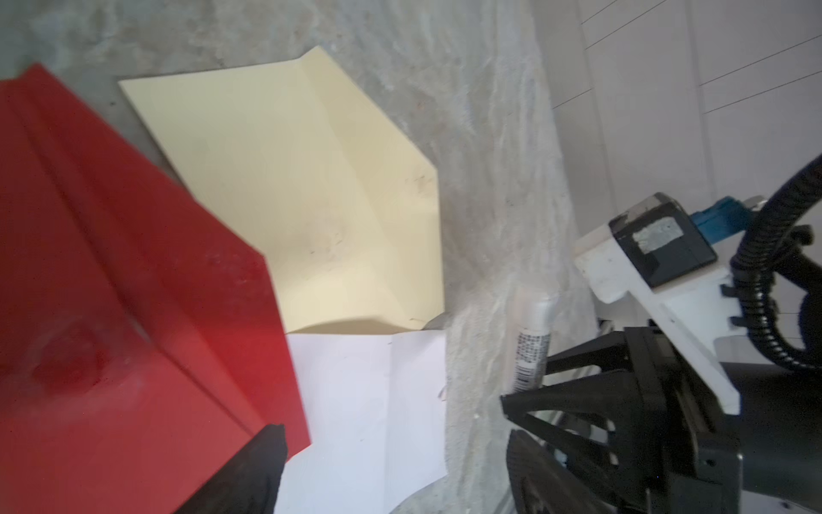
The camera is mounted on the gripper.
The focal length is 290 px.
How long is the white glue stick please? 70 mm.
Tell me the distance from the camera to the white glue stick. 172 mm.
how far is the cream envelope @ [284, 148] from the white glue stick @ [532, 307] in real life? 189 mm.
